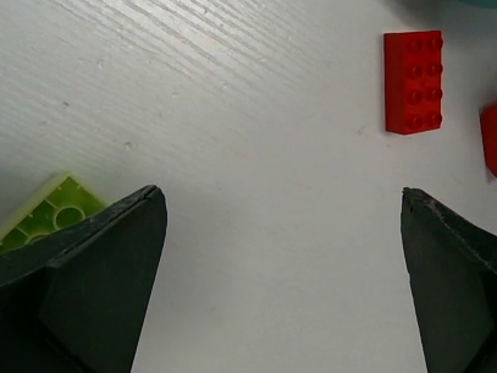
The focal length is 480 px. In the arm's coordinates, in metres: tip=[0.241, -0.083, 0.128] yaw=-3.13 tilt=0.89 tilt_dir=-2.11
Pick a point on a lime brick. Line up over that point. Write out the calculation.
Lime brick: at (45, 213)
Spot straight below the gripper: (168, 145)
Offset right in the image ≈ -0.060 m
Offset up in the image ≈ -0.021 m
Image right, in the arm's axes = (cos(yaw), sin(yaw)) = (cos(-3.13), sin(-3.13)) = (-1.000, -0.012)
Image up, in the arm's axes = (-sin(yaw), cos(yaw)) = (0.012, -1.000)
Move = offset right * image right + offset up * image up = -0.060 * (-1.000, -0.012) + (-0.021) * (0.012, -1.000) = (0.060, 0.022) m
Target = tip + move = (0.241, -0.083) + (0.060, 0.022) = (0.301, -0.061) m
Distance to move = sqrt(0.060^2 + 0.022^2) = 0.064 m
Lined up before moving (within 0.02 m)? 0.064 >= 0.02, so no
